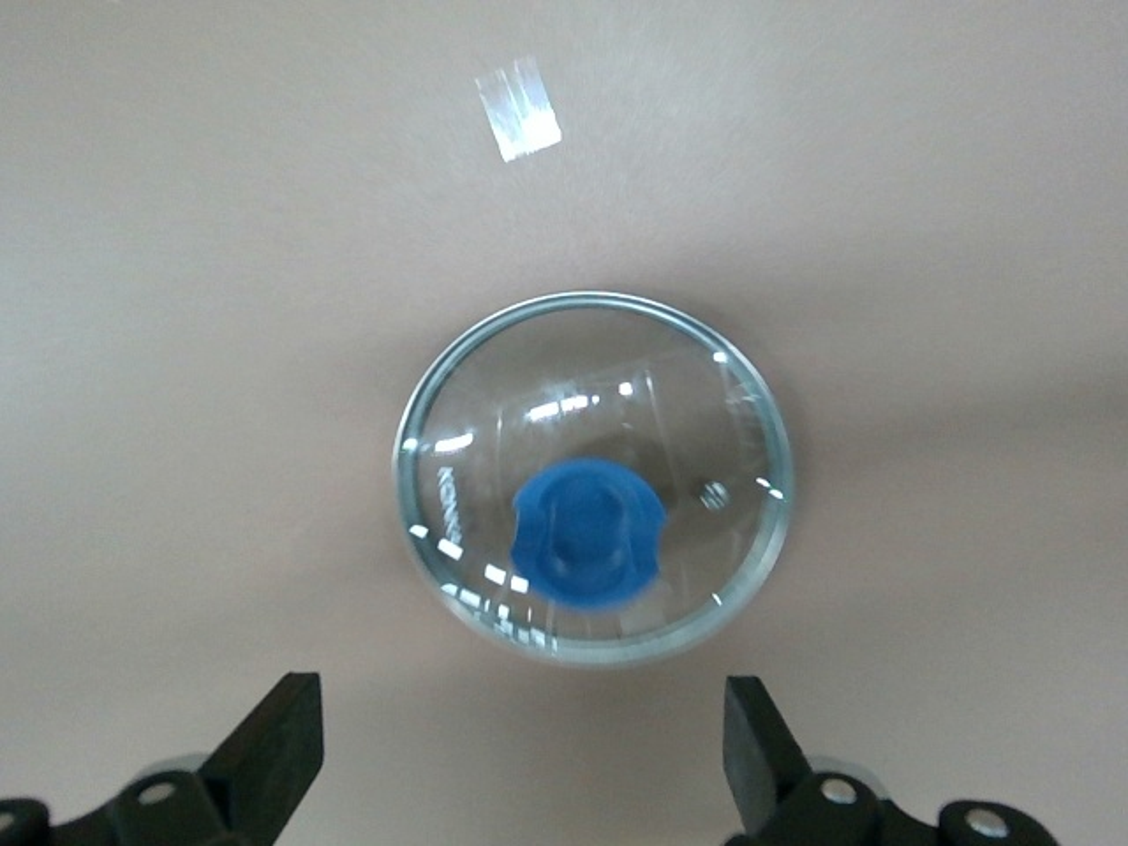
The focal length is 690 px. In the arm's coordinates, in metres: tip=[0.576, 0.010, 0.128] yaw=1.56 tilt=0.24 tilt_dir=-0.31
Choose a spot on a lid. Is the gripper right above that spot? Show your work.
Lid: pixel (593, 457)
Where the gripper would land: (565, 487)
Offset right in the image ≈ 0.011 m
Offset up in the image ≈ 0.006 m
Image right, in the arm's axes = (cos(yaw), sin(yaw)) = (cos(1.56), sin(1.56)) = (0.011, 1.000)
Image up, in the arm's axes = (-sin(yaw), cos(yaw)) = (-1.000, 0.011)
Move = offset right × image right + offset up × image up = 0.011 × (0.011, 1.000) + 0.006 × (-1.000, 0.011) = (-0.006, 0.011) m
New position = tip + move = (0.576, 0.010) + (-0.006, 0.011) = (0.570, 0.021) m
Length of the move = √((-0.006)² + 0.011²) = 0.013 m
Lined up (within 0.02 m)? 0.013 < 0.02, so yes
